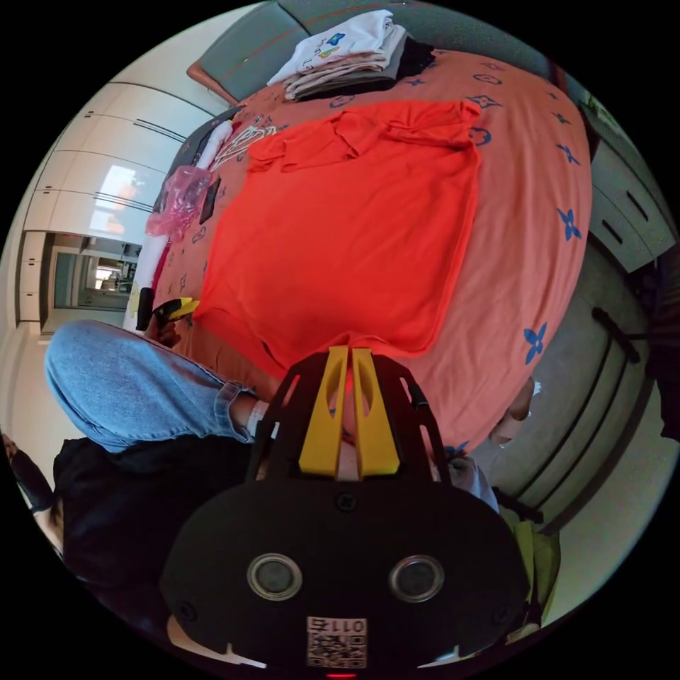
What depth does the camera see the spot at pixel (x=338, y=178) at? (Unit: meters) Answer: 0.260 m
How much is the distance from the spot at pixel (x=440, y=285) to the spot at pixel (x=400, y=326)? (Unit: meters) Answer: 0.065 m
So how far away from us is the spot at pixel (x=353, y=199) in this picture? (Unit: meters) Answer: 0.248 m
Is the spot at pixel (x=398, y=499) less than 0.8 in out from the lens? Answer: nope
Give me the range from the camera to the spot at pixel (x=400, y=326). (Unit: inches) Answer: 8.8 in
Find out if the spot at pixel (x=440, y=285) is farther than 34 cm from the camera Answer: nope
